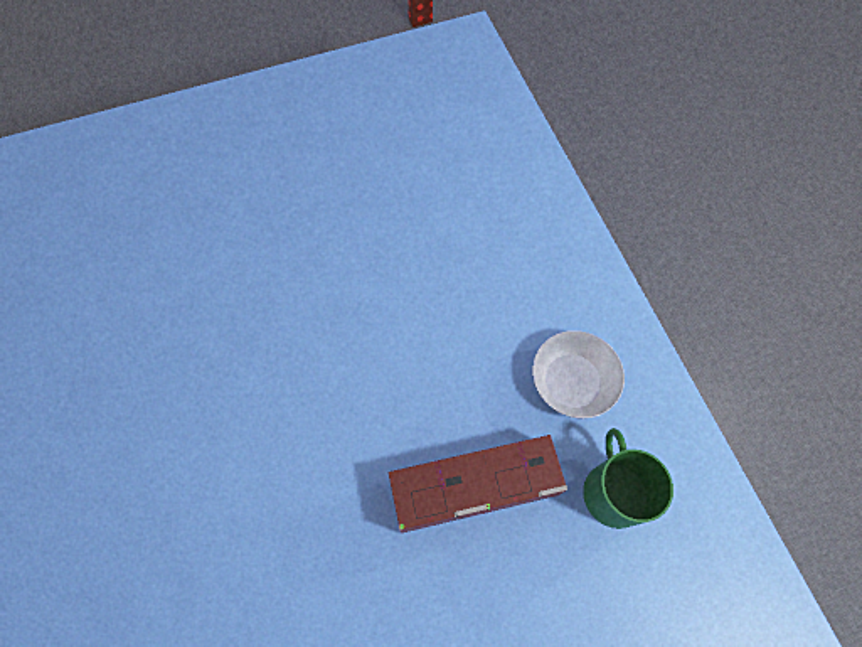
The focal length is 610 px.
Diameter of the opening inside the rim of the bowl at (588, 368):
0.129 m
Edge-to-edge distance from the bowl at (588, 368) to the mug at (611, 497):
0.026 m
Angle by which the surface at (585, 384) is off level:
0 deg
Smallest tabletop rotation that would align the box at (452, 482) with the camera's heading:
75 deg
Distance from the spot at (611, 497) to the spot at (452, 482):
0.232 m
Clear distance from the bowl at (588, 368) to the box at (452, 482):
0.042 m
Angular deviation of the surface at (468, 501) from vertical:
89 deg
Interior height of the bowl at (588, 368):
0.035 m
